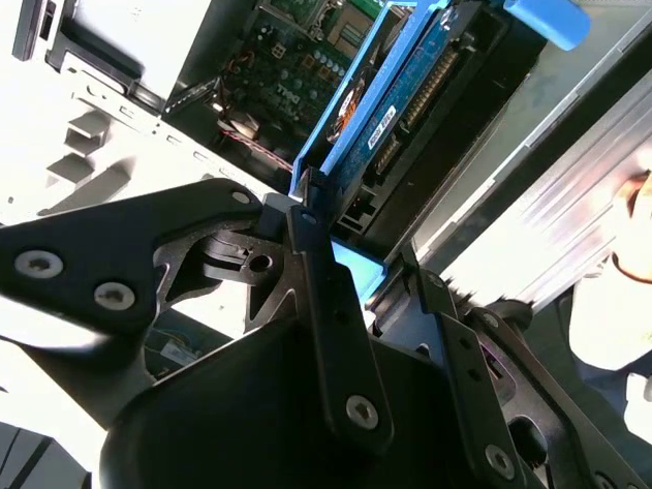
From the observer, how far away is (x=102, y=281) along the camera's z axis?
69 millimetres

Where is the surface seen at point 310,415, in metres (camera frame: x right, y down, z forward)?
(-0.003, 0.028, 0.067)

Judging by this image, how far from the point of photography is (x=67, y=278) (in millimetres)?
66

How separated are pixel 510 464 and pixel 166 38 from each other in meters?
0.312

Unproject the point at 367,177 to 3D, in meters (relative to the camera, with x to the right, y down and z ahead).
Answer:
(0.013, -0.021, 0.129)

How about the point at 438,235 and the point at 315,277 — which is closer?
the point at 315,277

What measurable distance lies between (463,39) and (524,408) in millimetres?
98

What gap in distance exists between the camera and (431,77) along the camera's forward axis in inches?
4.55

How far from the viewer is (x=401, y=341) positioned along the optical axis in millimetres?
114

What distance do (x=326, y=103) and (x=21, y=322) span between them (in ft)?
1.334

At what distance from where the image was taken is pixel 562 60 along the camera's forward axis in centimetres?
34.5

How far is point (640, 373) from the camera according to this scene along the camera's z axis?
24.15 inches

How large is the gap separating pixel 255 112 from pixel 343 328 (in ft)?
1.071

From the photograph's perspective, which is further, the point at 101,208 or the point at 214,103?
the point at 214,103

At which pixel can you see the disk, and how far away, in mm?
[393, 96], 131 mm

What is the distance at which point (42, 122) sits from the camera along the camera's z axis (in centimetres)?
48.4

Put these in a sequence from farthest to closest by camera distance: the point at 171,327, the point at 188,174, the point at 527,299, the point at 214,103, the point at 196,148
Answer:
the point at 171,327
the point at 527,299
the point at 188,174
the point at 214,103
the point at 196,148

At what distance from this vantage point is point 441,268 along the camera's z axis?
1.129ft
